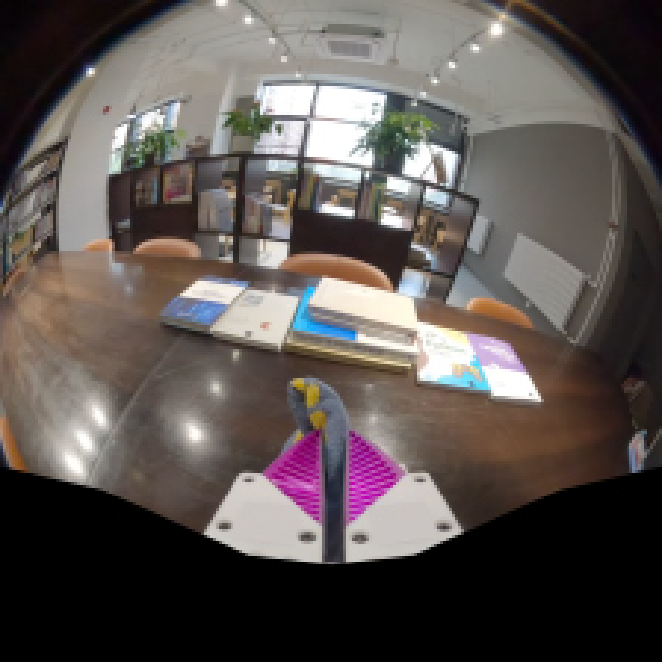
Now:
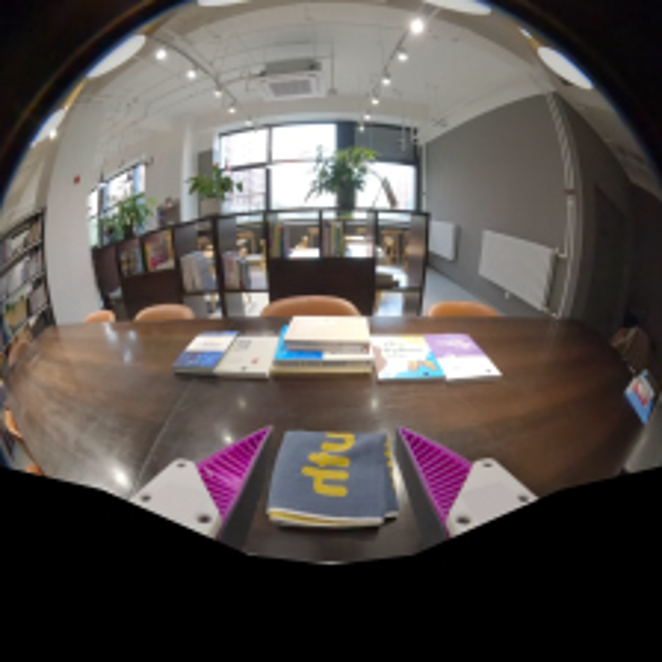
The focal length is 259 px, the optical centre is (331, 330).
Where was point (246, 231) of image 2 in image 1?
[274, 180]
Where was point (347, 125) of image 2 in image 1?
[398, 98]
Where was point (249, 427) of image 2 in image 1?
[245, 420]
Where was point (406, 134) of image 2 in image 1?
[457, 121]
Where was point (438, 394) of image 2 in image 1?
[480, 413]
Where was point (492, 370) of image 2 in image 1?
[533, 394]
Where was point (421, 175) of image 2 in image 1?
[463, 164]
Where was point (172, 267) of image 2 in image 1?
[189, 201]
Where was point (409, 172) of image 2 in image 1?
[451, 158]
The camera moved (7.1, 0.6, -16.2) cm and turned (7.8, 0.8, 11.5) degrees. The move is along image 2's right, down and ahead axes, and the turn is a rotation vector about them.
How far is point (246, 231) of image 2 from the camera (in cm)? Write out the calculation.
Same point in image 1: (274, 180)
Lens distortion: too large to triangulate
Depth: about 520.2 cm
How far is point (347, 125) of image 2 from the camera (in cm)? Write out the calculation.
Same point in image 1: (398, 98)
Lens distortion: too large to triangulate
Depth: about 458.4 cm
